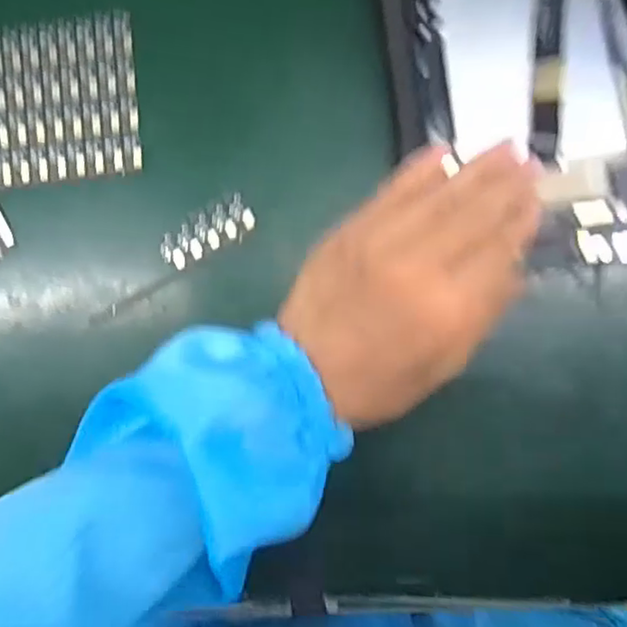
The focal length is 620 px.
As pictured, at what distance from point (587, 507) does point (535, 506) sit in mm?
23

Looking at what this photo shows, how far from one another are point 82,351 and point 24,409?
0.043 metres

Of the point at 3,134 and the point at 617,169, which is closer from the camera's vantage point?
the point at 617,169

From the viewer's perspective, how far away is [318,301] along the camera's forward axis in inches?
9.70

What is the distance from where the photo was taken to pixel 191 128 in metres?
0.311

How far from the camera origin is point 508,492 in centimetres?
30.1

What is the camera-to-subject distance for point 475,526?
300 millimetres

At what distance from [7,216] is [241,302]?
131 millimetres

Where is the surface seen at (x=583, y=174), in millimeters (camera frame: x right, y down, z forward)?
(116, -60, 277)

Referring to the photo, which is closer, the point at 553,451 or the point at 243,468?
the point at 243,468

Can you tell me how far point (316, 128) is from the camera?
0.303m

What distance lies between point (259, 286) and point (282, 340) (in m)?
0.060

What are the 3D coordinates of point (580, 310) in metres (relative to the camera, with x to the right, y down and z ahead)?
(0.125, -0.001, 0.302)

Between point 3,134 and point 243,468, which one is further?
point 3,134

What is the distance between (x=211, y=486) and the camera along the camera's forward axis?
215mm

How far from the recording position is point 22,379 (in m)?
0.309

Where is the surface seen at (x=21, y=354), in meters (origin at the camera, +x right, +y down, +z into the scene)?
(-0.153, 0.022, 0.310)

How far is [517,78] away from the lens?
279 mm

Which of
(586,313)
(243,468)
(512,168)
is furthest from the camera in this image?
(586,313)

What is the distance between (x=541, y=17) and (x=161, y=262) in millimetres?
207

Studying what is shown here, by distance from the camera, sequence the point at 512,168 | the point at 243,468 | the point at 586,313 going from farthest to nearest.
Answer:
1. the point at 586,313
2. the point at 512,168
3. the point at 243,468

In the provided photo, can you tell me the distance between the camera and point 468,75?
0.920 ft

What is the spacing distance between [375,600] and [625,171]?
0.747 feet
